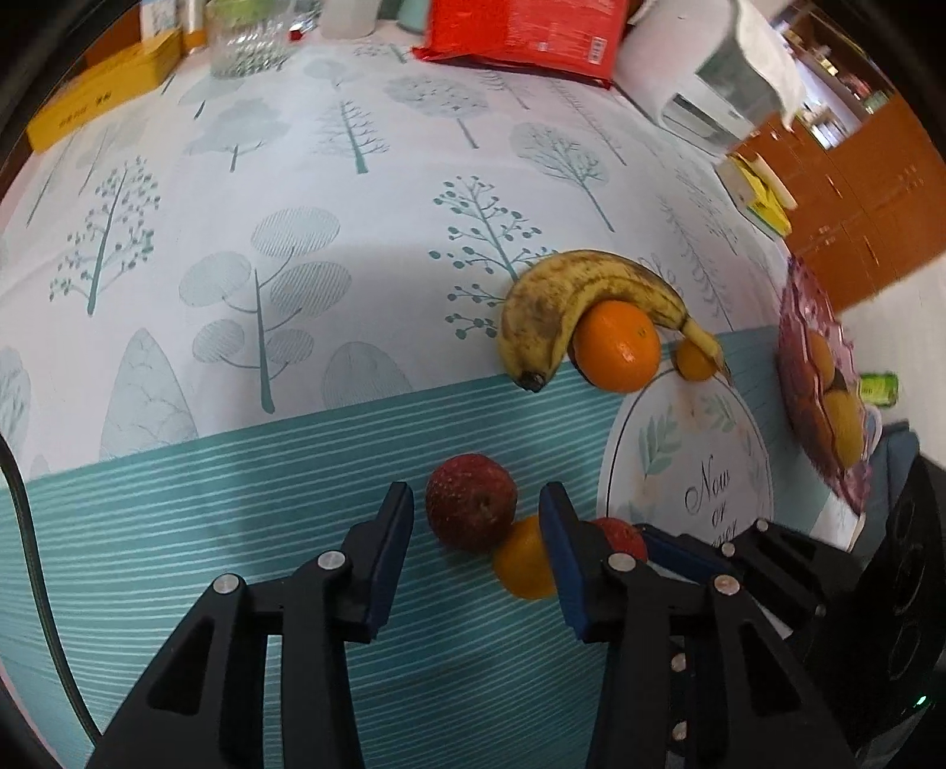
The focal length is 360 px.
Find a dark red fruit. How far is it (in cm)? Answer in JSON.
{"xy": [471, 495], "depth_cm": 11.5}
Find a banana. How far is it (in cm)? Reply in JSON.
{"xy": [547, 303], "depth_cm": 13.7}
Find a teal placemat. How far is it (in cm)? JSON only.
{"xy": [474, 677], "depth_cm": 11.9}
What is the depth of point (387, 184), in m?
0.171
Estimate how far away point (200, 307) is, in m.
0.122
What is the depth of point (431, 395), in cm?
14.7
